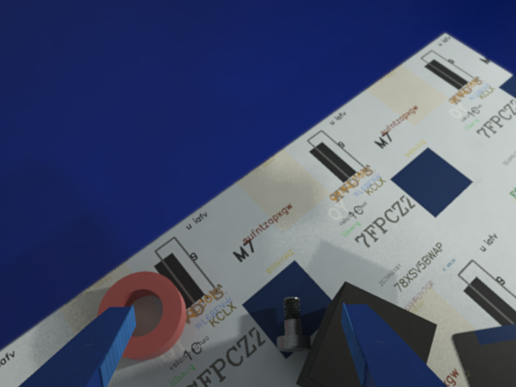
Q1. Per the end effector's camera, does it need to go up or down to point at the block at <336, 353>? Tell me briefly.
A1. Down from the camera's view.

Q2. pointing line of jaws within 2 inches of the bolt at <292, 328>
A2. no

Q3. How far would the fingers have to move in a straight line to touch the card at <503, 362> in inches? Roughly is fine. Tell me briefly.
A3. Close to 9 inches.

